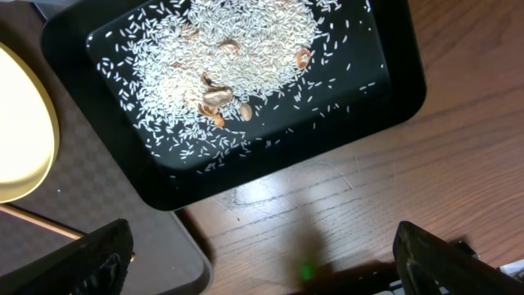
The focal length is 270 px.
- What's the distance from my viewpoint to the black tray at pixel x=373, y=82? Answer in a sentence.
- From where the picture was taken, the black tray at pixel x=373, y=82 is about 249 mm away.
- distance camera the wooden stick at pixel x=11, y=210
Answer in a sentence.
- The picture puts the wooden stick at pixel x=11, y=210 at a depth of 305 mm.
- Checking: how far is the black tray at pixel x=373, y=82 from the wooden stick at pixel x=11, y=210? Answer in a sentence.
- The segment joining the black tray at pixel x=373, y=82 and the wooden stick at pixel x=11, y=210 has a length of 422 mm.
